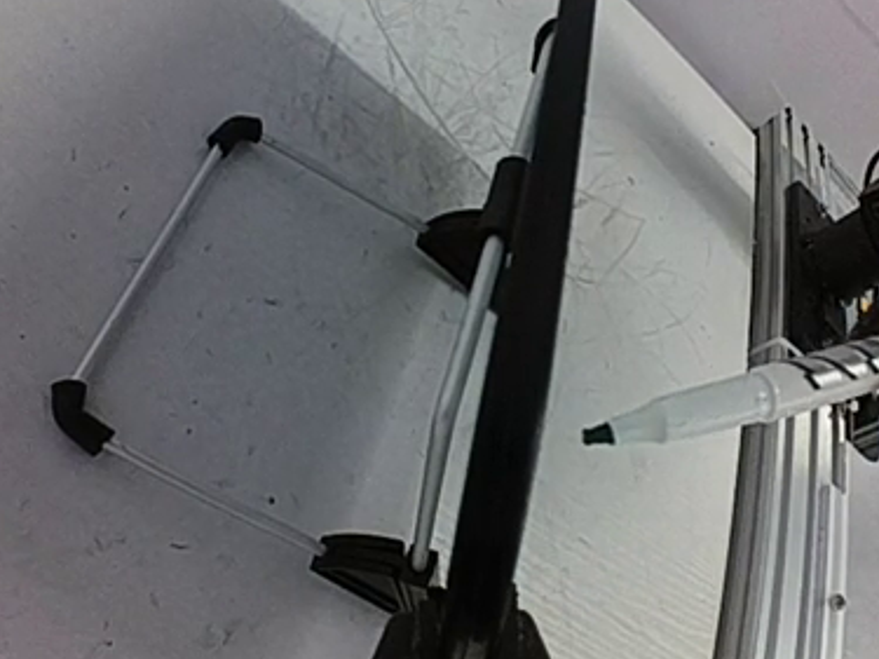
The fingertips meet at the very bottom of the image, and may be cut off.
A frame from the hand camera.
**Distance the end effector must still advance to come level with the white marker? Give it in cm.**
around 4.1cm

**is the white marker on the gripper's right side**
yes

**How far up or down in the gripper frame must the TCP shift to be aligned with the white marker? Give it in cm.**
up by 0.8cm

